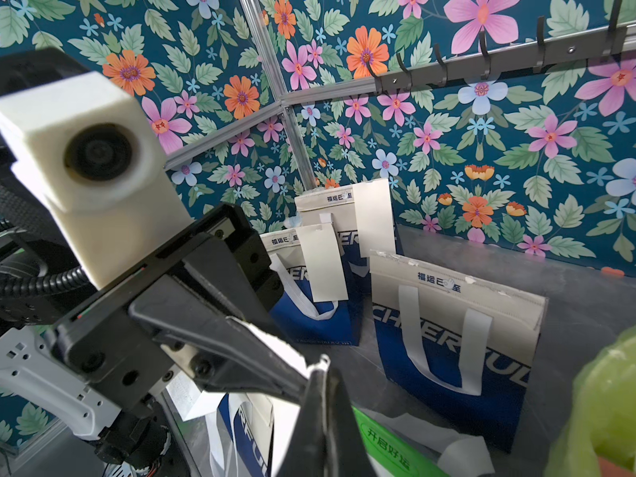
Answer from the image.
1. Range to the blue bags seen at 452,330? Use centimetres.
32.7 centimetres
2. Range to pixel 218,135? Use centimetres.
75.9 centimetres
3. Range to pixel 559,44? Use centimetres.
39.1 centimetres
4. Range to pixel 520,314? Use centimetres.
26.8 centimetres
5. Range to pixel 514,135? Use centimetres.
52.6 centimetres
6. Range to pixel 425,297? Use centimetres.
33.8 centimetres
